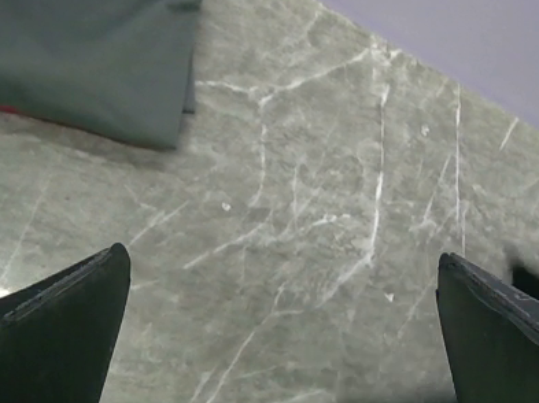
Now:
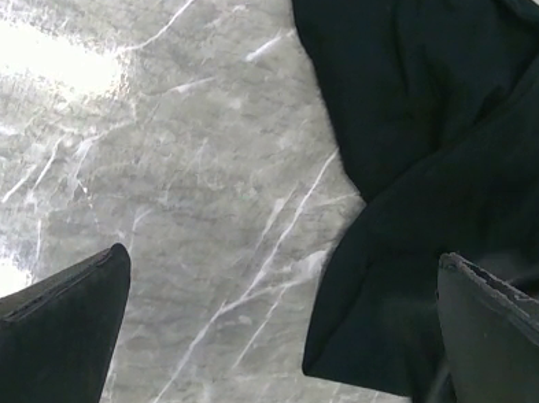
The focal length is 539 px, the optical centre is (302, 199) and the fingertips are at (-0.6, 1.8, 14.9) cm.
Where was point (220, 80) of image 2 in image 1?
[163, 281]
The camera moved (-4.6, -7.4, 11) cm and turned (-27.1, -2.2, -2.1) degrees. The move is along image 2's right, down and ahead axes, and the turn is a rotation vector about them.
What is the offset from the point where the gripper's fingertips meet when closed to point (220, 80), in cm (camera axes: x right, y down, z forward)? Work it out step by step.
Match in image 1: (163, 281)
Lens distortion: small
With the camera's turn undone = (163, 281) rotated by (27.1, 2.2, 2.1) degrees = (181, 15)
Disparity in y = 15 - 80 = -65 px
Pixels from centre = 15 - 199 = -184 px
Depth = (focal length * move down - pixels from centre * move ahead) / disparity = (539 * (-7.4) - (-184) * 11) / (-65) = (-3988.6 - (-2024)) / (-65) = -1964.6 / (-65) = 30.2 cm
Right of the camera = (x - centre x) * depth / focal length = (220 - 302) * 30.2 / 539 = -4.6 cm
Down from the camera = (y - centre y) * depth / focal length = (80 - 199) * 30.2 / 539 = -6.7 cm
Offset = (right, down, depth) - fingertips = (-4.6, -6.7, 30.2) - (-0.6, 1.8, 14.9) = (-4.0, -8.5, 15.3) cm
Between the fingers? no
